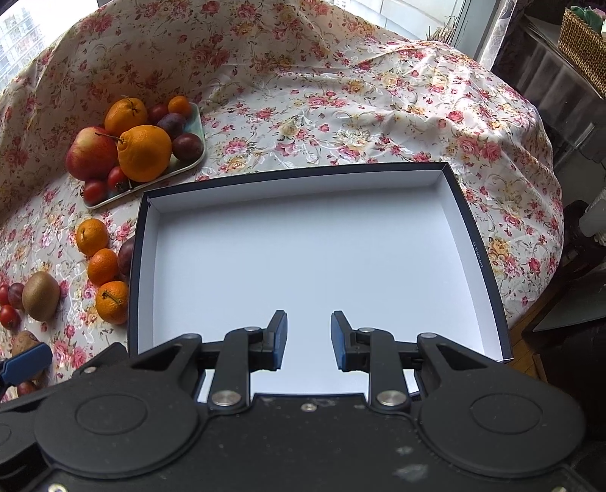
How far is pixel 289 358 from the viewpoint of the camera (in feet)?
0.746

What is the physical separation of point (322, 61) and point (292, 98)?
10.8 cm

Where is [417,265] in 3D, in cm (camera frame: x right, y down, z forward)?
(10.6, 1.7, 26.7)

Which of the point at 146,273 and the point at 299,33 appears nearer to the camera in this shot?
the point at 146,273

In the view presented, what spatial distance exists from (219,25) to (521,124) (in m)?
0.462

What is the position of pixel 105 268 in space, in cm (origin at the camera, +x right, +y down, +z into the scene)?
(-20.1, 2.0, 22.3)

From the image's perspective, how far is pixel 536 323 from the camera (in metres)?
0.603

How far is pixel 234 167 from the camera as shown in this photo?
31.0cm

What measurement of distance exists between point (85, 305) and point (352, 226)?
0.306 metres

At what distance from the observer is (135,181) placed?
0.930ft

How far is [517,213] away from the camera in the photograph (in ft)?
1.004

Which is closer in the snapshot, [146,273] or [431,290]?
[146,273]

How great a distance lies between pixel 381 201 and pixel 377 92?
7.88 inches

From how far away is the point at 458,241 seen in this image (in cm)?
27.2

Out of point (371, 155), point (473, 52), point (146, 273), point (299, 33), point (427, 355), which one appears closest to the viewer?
point (427, 355)

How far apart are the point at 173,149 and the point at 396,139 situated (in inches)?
11.03

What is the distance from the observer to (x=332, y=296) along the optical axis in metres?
0.251

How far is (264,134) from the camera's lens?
0.338m

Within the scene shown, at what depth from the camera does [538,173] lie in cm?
30.9

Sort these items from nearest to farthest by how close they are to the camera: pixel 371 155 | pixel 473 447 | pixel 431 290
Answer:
1. pixel 473 447
2. pixel 431 290
3. pixel 371 155

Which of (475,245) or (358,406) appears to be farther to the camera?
(475,245)

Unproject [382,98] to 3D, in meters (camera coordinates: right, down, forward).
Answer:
(0.108, -0.225, 0.372)

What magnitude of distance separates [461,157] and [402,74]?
0.185m
